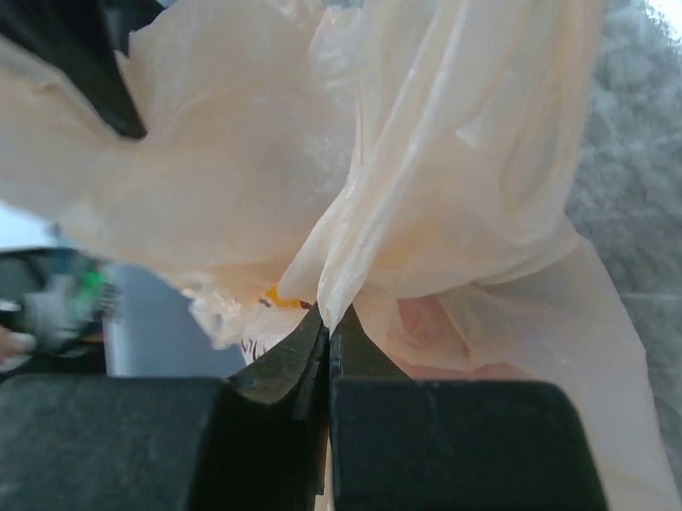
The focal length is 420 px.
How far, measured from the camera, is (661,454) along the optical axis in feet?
0.614

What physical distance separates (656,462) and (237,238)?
21.0 cm

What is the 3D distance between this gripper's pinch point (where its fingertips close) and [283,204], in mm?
50

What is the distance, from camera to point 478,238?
6.64 inches

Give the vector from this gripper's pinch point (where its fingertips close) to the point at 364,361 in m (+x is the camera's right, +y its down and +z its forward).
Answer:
(0.009, 0.004, -0.061)

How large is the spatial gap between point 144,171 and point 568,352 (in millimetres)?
209

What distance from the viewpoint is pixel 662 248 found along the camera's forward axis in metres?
0.193

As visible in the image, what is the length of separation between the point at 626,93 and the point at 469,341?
14.7 cm

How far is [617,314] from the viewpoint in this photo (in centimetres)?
20.2

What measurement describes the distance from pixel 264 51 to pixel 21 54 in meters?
0.082

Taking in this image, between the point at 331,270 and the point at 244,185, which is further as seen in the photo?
the point at 244,185

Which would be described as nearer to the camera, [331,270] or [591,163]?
[331,270]

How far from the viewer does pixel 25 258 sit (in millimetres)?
1662

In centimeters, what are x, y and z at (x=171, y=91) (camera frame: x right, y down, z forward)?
(-6.7, -6.1, 15.6)

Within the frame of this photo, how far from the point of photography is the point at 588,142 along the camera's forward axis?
0.217 m

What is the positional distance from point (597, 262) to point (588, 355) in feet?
0.153

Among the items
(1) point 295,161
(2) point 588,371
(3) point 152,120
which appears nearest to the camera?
(3) point 152,120

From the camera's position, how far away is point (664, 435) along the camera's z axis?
0.622 feet

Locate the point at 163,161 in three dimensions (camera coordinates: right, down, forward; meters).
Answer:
(-0.070, -0.035, 0.157)

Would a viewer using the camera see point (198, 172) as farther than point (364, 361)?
Yes

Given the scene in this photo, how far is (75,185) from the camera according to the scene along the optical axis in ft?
0.481

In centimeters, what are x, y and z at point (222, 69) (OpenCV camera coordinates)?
(-5.0, -7.2, 16.4)

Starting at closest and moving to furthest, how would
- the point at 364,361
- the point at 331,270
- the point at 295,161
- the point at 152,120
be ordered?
the point at 364,361
the point at 331,270
the point at 152,120
the point at 295,161

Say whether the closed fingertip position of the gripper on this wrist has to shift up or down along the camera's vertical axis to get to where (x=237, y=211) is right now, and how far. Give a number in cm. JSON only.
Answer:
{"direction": "up", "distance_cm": 3.6}

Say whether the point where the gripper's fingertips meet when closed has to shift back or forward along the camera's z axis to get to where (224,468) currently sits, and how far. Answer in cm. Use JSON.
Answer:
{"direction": "back", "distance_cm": 11.3}

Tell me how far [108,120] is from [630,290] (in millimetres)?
235

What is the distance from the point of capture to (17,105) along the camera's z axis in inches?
5.10
